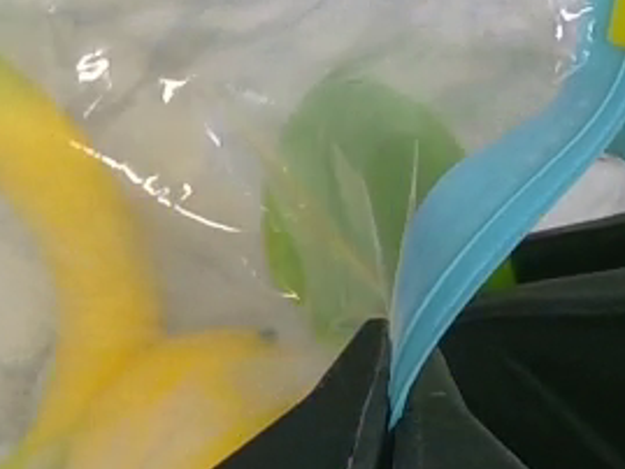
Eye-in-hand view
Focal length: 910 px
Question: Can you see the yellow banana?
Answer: Yes

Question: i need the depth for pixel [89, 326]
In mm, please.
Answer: 339

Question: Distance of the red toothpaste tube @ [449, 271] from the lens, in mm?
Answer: No red toothpaste tube visible

